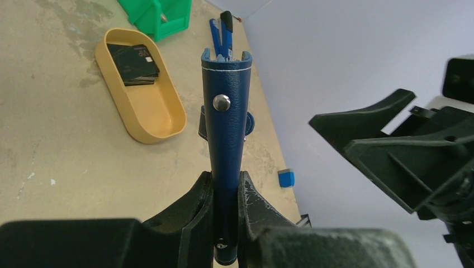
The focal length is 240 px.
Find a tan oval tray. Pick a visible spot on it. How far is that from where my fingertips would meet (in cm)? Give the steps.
Where the fingertips would meet: at (228, 177), depth ≈ 14.8 cm
Tan oval tray: at (148, 104), depth ≈ 42.2 cm
Forward = object depth − fingertip depth = 42.2 − 14.8 = 27.4 cm
Right of the fingertips ≈ -15.4 cm
Down from the fingertips ≈ -8.1 cm
Straight-line distance = √(forward² + right² + down²) = √(27.4² + (-15.4)² + (-8.1)²) = 32.5 cm
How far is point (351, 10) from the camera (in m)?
0.683
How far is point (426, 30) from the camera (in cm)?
58.6
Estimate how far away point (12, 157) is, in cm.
26.3
